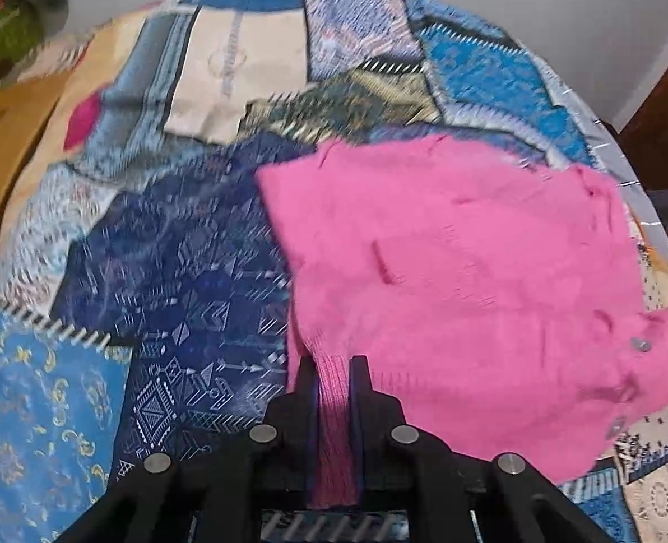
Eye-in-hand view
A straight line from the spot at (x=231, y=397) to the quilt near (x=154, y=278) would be 10.4 cm long.
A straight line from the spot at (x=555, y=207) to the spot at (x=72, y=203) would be 39.5 cm long.
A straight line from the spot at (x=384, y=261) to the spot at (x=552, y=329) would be 10.7 cm long.
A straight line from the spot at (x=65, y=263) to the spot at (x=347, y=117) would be 27.2 cm long.
